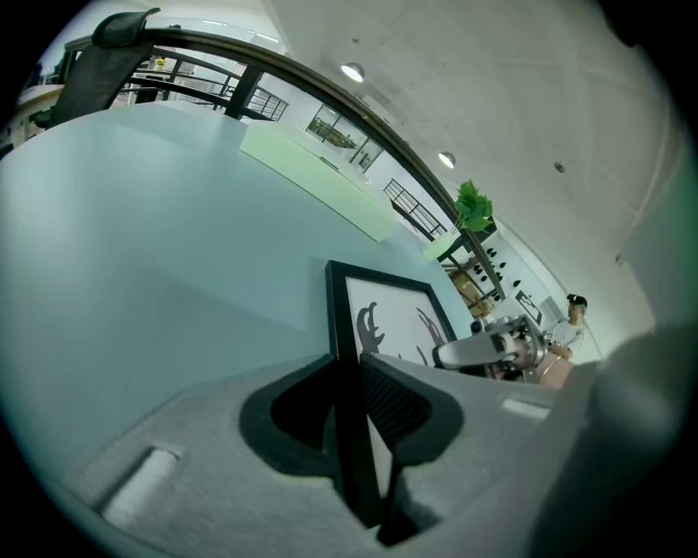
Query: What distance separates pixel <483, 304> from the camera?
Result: Its depth is about 1376 mm.
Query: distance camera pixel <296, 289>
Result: 129 mm, roughly.
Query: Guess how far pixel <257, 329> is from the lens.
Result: Maybe 91 mm.
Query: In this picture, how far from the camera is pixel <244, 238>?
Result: I'd estimate 126 mm.
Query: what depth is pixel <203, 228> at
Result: It's about 103 mm away.
